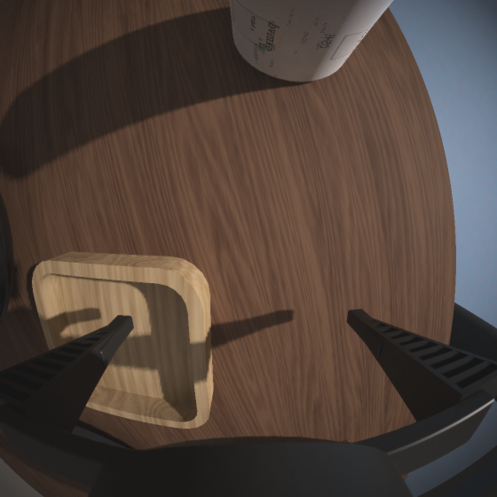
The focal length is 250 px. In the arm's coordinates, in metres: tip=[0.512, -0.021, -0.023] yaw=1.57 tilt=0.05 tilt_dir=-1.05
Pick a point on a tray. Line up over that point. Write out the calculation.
Tray: at (156, 337)
Going straight down, the gripper lands at: (241, 302)
Offset right in the image: about -0.053 m
Offset up in the image: about -0.024 m
Image right, in the arm's axes = (cos(yaw), sin(yaw)) = (cos(1.57), sin(1.57)) = (0.001, 1.000)
Image up, in the arm's axes = (-sin(yaw), cos(yaw)) = (-1.000, 0.001)
Move = offset right * image right + offset up * image up = -0.053 * (0.001, 1.000) + (-0.024) * (-1.000, 0.001) = (0.024, -0.053) m
Target = tip + move = (0.512, -0.021) + (0.024, -0.053) = (0.536, -0.074) m
Length of the move = sqrt(0.024^2 + (-0.053)^2) = 0.058 m
Lined up already (within 0.02 m)? 0.058 >= 0.02, so no
